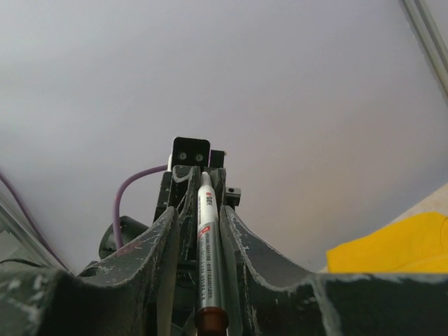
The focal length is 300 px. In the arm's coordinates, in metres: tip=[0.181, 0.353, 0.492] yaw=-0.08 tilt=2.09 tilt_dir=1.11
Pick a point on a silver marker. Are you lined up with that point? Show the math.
Silver marker: at (207, 252)
Spot straight below the gripper: (201, 214)
Offset right in the image ≈ 0.000 m
Offset up in the image ≈ -0.030 m
Image right, in the arm's axes = (cos(yaw), sin(yaw)) = (cos(-0.08), sin(-0.08)) = (0.997, -0.080)
Image up, in the arm's axes = (-sin(yaw), cos(yaw)) = (0.080, 0.997)
Move = offset right × image right + offset up × image up = 0.000 × (0.997, -0.080) + (-0.030) × (0.080, 0.997) = (-0.002, -0.030) m
New position = tip + move = (0.181, 0.353) + (-0.002, -0.030) = (0.179, 0.323) m
Distance to move = √((-0.002)² + (-0.030)²) = 0.030 m
Lined up (within 0.02 m)? 0.030 ≥ 0.02, so no
